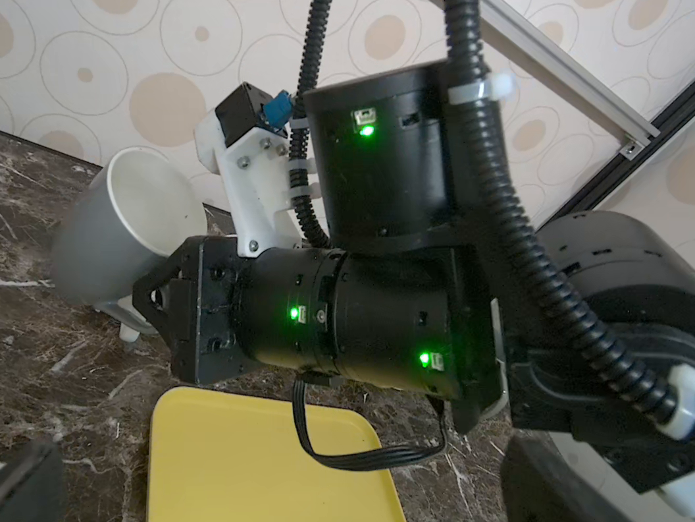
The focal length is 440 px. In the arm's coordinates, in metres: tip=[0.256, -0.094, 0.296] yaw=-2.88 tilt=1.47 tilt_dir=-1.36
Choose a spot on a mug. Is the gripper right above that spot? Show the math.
Mug: pixel (122, 231)
Going straight down, the gripper lands: below the image
Gap right in the image ≈ -0.051 m
Gap up in the image ≈ 0.168 m
Image right, in the arm's axes = (cos(yaw), sin(yaw)) = (cos(-2.88), sin(-2.88)) = (-0.966, -0.259)
Image up, in the arm's axes = (-sin(yaw), cos(yaw)) = (0.259, -0.966)
Move = gap right × image right + gap up × image up = -0.051 × (-0.966, -0.259) + 0.168 × (0.259, -0.966) = (0.093, -0.149) m
Target = tip + move = (0.256, -0.094) + (0.093, -0.149) = (0.349, -0.243) m
Length of the move = √(0.093² + (-0.149)²) = 0.176 m
Lined up (within 0.02 m)? 0.176 ≥ 0.02, so no
